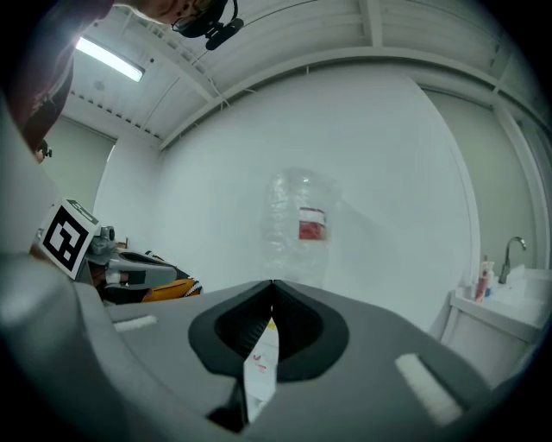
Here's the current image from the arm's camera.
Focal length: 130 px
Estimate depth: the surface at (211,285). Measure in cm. around 93.5cm
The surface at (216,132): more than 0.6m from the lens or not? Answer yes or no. yes
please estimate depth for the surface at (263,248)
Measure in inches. around 19.0in
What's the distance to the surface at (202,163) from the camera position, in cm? around 134.6cm
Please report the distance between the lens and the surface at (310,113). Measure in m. around 0.820m
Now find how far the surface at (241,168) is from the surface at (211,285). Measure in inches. around 38.9in
